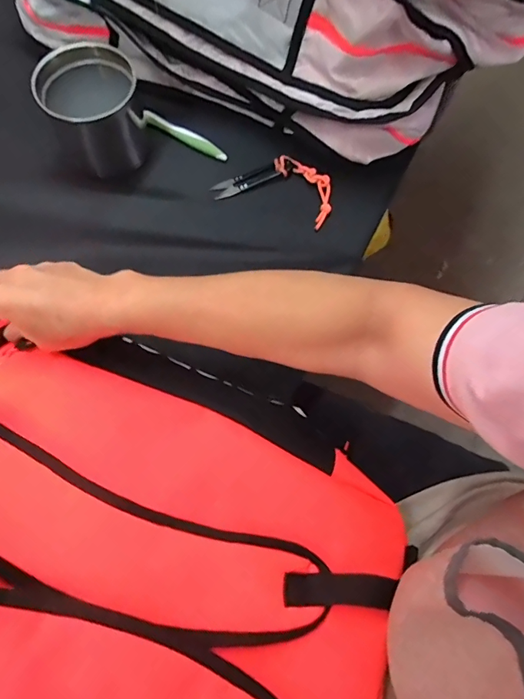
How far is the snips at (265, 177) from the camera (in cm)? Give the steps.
Edge pixels: (213, 186), (325, 220)
Actual span ≈ 13.8 cm
Span in pixels = √((325 − 213)² + (220 − 186)²) = 117 px
Focal length ≈ 440 px
Distance from the camera = focal length × actual span ÷ span in pixels = 440 × 13.8 ÷ 117 = 51.9 cm
